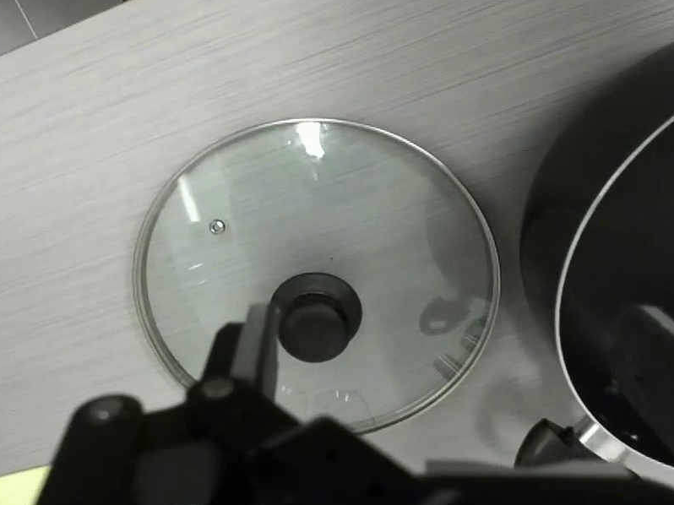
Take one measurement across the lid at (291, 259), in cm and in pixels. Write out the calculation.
Actual size ≈ 24.4 cm
Opposite edges: (144, 221), (494, 313)
Size in pixels = √((494 − 144)² + (313 − 221)²) = 362 px
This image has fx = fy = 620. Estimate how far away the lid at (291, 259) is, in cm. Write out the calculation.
Depth = focal length × actual size / size in pixels = 620 × 24.4 / 362 = 41.8 cm
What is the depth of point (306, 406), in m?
0.475
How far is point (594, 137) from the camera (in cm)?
32.0
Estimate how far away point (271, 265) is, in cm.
42.1
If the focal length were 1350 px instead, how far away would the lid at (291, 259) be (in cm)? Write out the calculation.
Depth = focal length × actual size / size in pixels = 1350 × 24.4 / 362 = 91.0 cm
